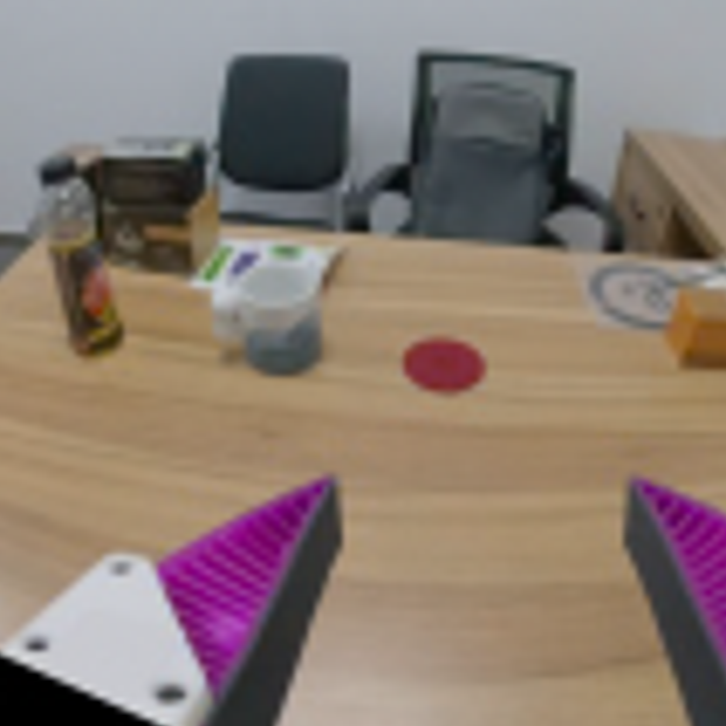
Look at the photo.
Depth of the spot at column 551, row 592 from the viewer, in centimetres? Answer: approx. 44.2 cm
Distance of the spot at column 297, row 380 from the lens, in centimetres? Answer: approx. 64.6 cm
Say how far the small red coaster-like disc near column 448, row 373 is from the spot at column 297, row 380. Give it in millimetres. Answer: approx. 164 mm
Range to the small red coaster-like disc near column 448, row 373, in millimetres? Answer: approx. 654 mm
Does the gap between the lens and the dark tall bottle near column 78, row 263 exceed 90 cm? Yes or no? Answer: no
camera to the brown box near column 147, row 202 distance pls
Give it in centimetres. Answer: approx. 74.2 cm
